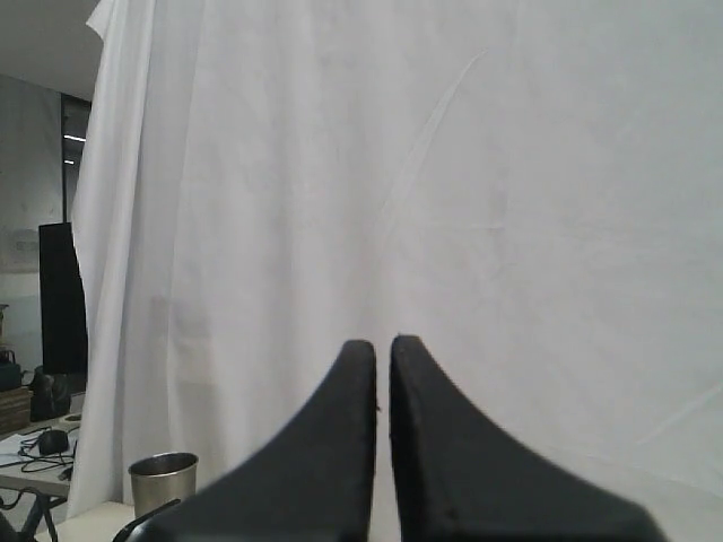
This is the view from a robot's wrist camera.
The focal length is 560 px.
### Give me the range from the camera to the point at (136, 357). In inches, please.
I'd estimate 37.3 inches.

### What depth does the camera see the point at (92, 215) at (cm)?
Close to 89.3 centimeters.

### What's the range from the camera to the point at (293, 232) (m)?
Its depth is about 0.828 meters.

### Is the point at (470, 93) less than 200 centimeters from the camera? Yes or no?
yes

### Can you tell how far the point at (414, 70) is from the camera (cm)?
75.1 centimeters or so.

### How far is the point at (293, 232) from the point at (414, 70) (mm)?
The distance is about 286 millimeters.

